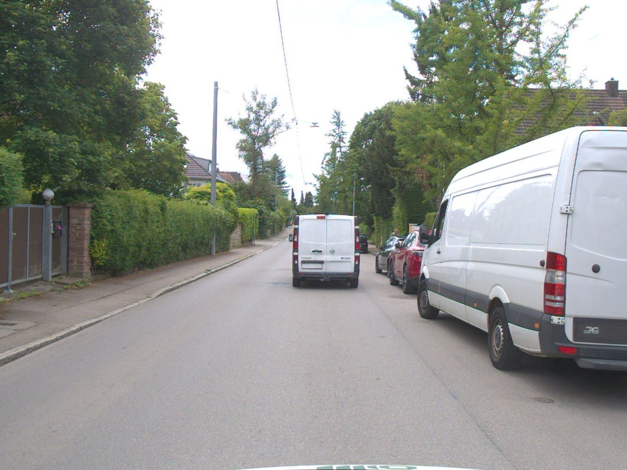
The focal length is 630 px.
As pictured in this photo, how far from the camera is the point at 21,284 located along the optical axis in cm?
1418

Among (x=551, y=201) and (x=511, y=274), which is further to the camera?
(x=511, y=274)

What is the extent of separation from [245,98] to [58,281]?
214 ft

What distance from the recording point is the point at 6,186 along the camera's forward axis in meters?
10.8

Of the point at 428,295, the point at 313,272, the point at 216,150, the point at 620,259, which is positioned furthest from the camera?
the point at 216,150

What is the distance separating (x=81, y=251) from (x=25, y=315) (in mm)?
5072

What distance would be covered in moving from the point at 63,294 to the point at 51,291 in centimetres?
48

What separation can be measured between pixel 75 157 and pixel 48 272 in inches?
102

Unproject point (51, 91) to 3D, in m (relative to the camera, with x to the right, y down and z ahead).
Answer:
(-6.00, -3.14, 14.66)

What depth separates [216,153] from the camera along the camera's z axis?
35.0 m

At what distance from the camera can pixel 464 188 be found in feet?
31.9

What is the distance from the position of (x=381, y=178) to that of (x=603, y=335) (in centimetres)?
4373

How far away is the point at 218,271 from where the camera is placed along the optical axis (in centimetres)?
2449

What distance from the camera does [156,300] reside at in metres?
14.5

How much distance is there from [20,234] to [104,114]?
507cm

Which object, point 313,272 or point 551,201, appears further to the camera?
point 313,272

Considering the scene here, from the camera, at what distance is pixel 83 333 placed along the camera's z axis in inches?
393

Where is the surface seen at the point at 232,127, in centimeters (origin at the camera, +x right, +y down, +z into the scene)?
(-1015, -1284, 7978)

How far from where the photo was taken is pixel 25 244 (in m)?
13.6

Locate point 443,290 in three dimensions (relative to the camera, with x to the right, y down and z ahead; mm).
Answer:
(2152, 870, 10462)

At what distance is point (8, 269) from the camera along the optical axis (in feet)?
42.5

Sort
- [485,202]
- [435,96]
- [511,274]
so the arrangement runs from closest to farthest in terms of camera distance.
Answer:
[511,274]
[485,202]
[435,96]
